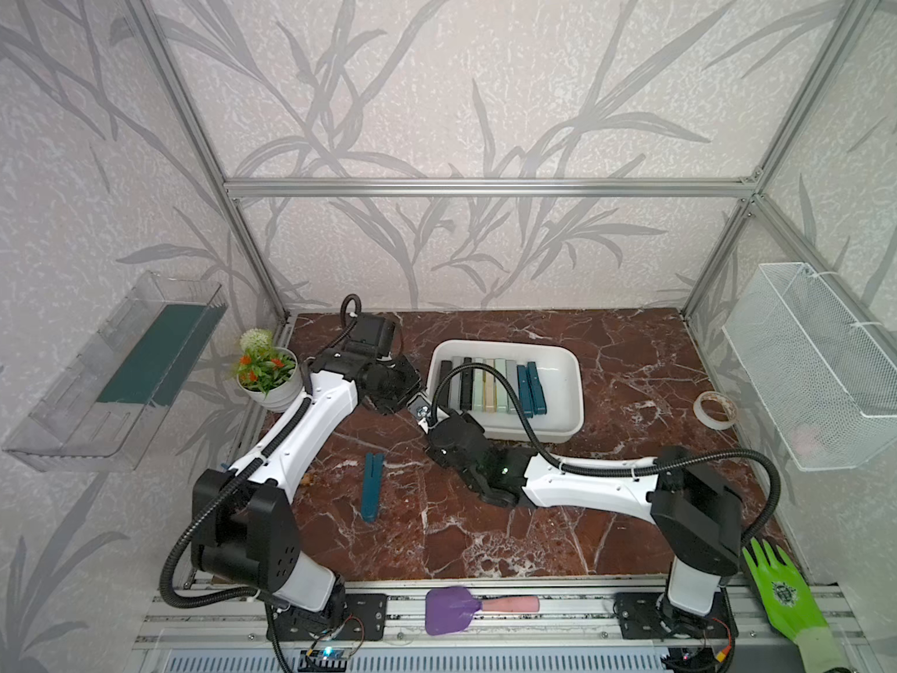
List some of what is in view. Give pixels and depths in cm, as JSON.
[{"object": "dark teal folded pliers", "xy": [373, 462], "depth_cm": 92.9}, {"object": "clear tape roll", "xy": [714, 423], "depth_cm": 99.5}]
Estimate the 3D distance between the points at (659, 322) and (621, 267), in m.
0.197
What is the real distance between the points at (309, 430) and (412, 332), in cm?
70.1
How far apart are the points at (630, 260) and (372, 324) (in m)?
0.785
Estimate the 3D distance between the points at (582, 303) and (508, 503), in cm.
79.9
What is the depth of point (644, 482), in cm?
48.6
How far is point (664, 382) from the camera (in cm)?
107.7
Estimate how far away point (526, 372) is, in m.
1.070
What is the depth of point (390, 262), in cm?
114.3
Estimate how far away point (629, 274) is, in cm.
118.6
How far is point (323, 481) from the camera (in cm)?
91.3
